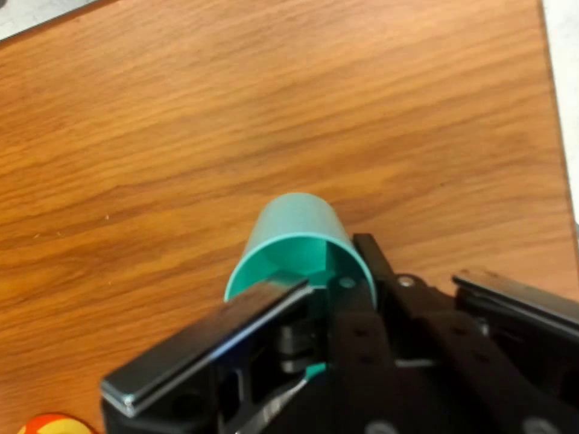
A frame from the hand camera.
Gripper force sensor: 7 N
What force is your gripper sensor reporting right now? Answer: My gripper force sensor reads 7 N.
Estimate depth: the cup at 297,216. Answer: 164 mm
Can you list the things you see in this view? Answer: Teal cup, gripper, red and yellow object, brown surface
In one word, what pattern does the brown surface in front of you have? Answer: Woodgrain
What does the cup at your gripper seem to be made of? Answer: Smooth plastic
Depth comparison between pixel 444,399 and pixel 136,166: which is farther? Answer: pixel 136,166
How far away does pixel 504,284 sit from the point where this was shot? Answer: 125 mm
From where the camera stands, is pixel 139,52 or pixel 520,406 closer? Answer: pixel 520,406
